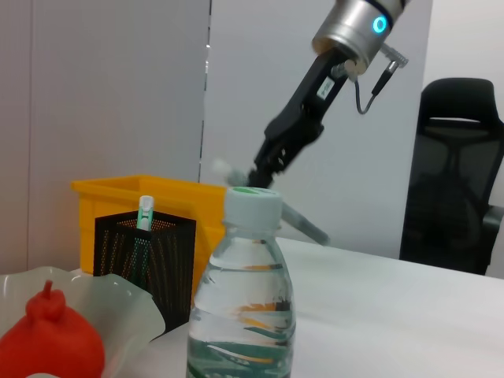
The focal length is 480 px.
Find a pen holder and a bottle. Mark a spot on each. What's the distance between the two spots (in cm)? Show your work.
Pen holder: pixel (154, 259), depth ≈ 44.3 cm
Bottle: pixel (242, 323), depth ≈ 24.1 cm
Difference in the image plane ≈ 8.3 cm
Depth difference = 44.3 - 24.1 = 20.2 cm
Distance = √(difference in the image plane² + depth difference²) = √(8.3² + 20.2²) = 21.8 cm
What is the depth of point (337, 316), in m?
0.56
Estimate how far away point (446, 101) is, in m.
2.19
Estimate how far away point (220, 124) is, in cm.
94.6
